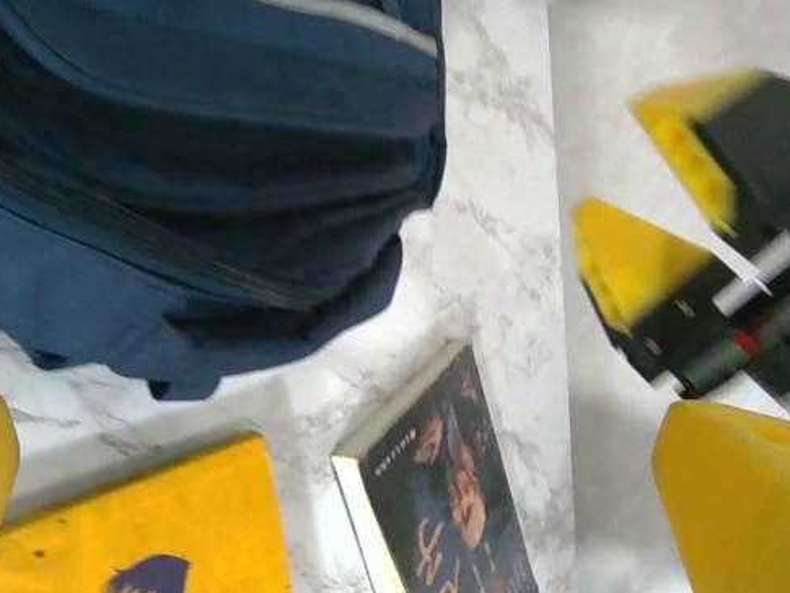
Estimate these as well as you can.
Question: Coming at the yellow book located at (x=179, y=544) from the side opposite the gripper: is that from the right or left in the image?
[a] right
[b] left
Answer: b

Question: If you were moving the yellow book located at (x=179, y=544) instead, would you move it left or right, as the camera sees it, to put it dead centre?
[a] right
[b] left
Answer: a

